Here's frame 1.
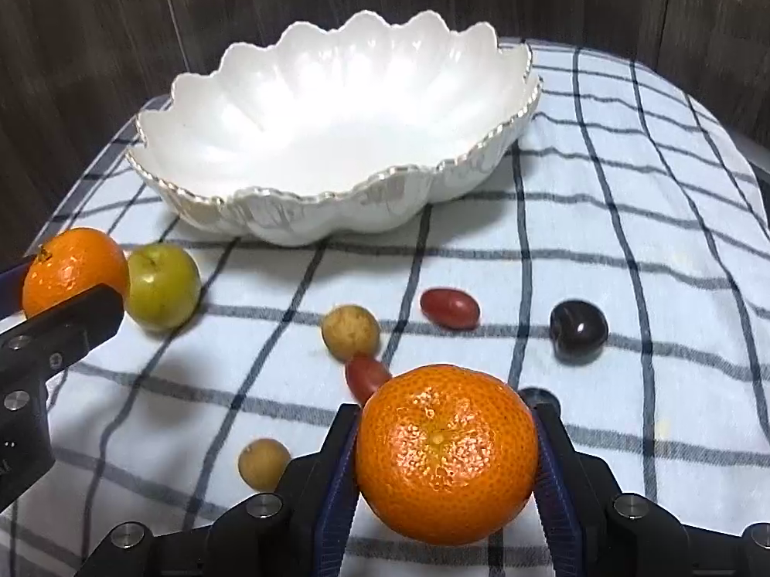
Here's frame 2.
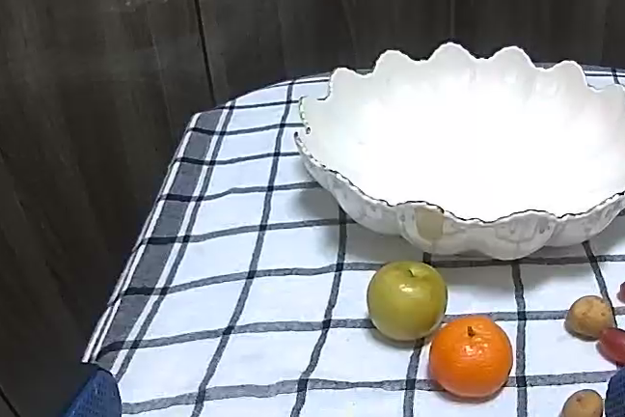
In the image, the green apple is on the right.
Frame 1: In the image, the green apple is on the left.
